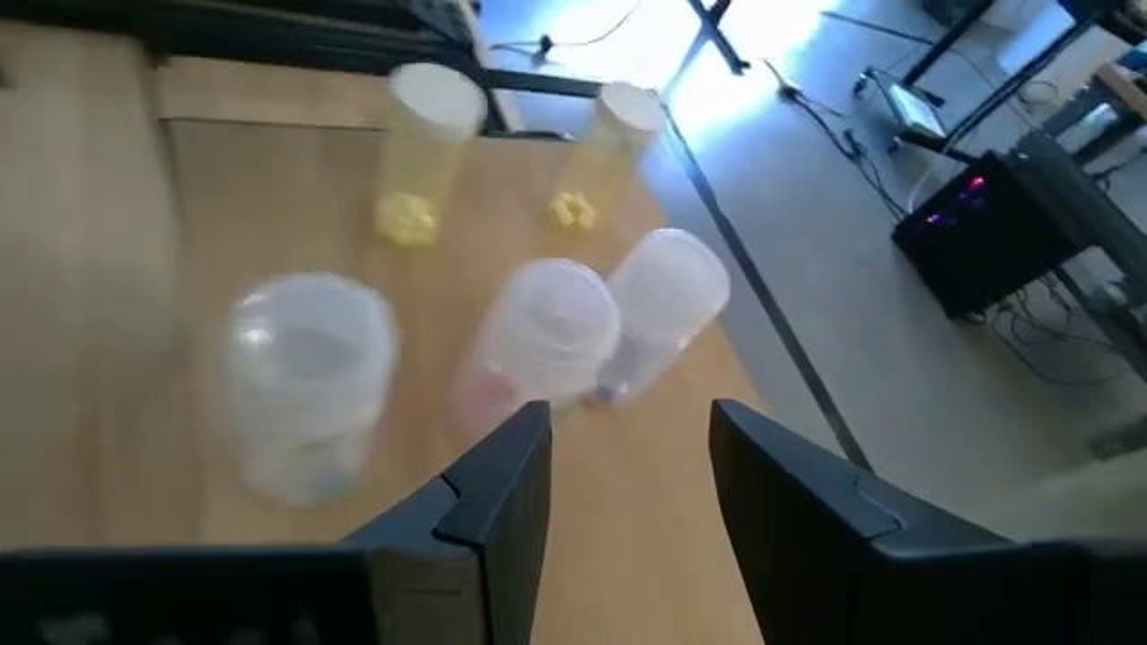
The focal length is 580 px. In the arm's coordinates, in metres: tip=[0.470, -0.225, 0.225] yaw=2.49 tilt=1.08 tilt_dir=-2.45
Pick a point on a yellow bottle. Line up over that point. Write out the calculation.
Yellow bottle: pixel (436, 97)
Spot straight below the gripper: (506, 546)
Error right in the picture ≈ -0.052 m
Error up in the picture ≈ 0.103 m
Picture right, in the arm's axes = (cos(yaw), sin(yaw)) = (cos(2.49), sin(2.49)) = (-0.795, 0.606)
Picture up, in the arm's axes = (-sin(yaw), cos(yaw)) = (-0.606, -0.795)
Move = error right × picture right + error up × picture up = -0.052 × (-0.795, 0.606) + 0.103 × (-0.606, -0.795) = (-0.021, -0.113) m
New position = tip + move = (0.470, -0.225) + (-0.021, -0.113) = (0.449, -0.338) m
Length of the move = √((-0.021)² + (-0.113)²) = 0.115 m
Already lined up (within 0.02 m)? 0.115 ≥ 0.02, so no
